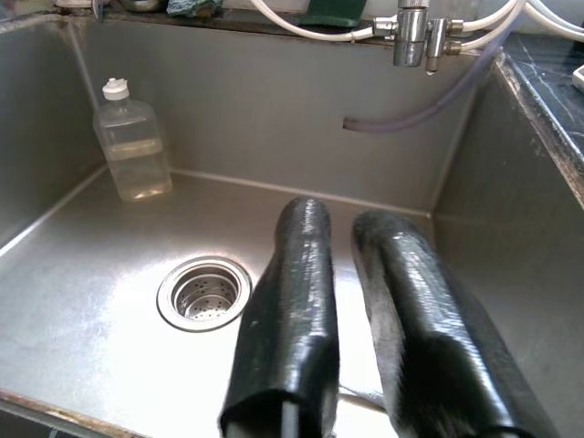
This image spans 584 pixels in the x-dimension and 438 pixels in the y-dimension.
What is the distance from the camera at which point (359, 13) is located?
40.2 cm

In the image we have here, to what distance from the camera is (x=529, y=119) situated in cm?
25.6

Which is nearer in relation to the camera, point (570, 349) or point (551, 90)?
point (570, 349)

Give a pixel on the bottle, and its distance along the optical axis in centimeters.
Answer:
(133, 137), 47.4 centimeters

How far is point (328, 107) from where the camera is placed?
0.449m

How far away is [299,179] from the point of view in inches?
20.63

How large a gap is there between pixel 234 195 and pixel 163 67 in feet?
0.636

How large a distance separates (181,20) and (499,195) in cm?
39.5

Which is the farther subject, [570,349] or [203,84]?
[203,84]

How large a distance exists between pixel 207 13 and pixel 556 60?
36.2 centimetres

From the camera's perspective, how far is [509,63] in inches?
12.66

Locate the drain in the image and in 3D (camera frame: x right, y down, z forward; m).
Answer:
[203, 293], at (-0.102, 0.095, 0.432)

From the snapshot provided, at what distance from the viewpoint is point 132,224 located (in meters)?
0.499

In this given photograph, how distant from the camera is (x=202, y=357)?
0.359 m

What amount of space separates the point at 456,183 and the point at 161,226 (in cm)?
37.4

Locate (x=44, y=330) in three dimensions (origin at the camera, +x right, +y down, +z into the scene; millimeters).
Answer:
(-252, 121, 374)

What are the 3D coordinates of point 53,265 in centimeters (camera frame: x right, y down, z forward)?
(-28.4, 6.3, 43.7)

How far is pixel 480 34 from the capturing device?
0.298 meters

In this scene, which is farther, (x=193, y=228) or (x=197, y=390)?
(x=193, y=228)
